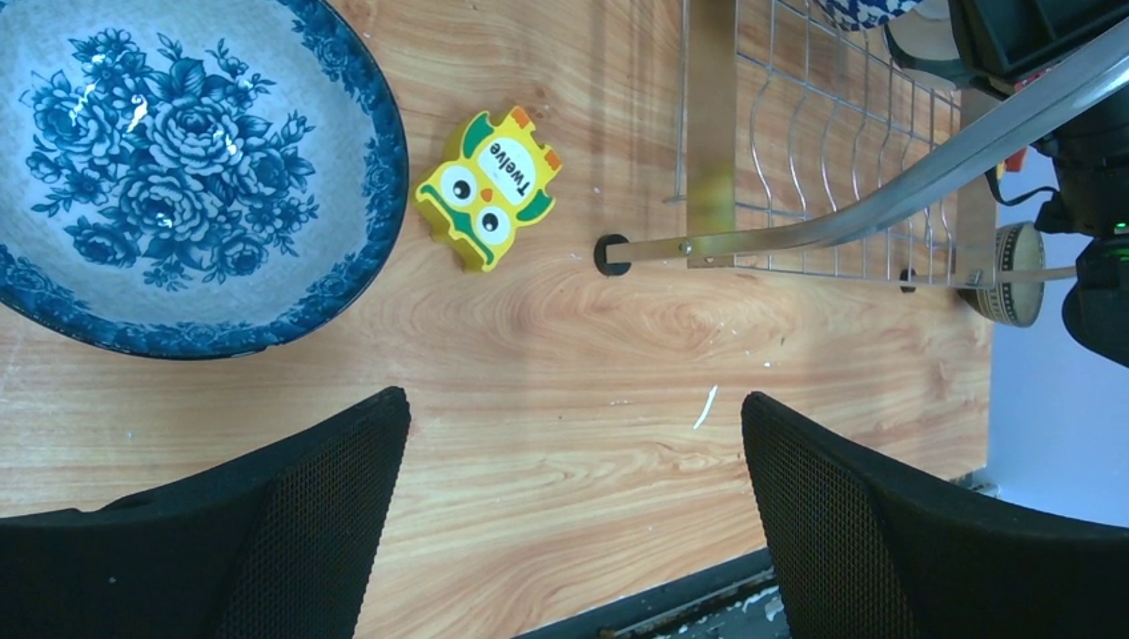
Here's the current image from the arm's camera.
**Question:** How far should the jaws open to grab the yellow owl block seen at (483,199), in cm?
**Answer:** 6.6

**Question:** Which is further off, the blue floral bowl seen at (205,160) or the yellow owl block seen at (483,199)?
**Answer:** yellow owl block

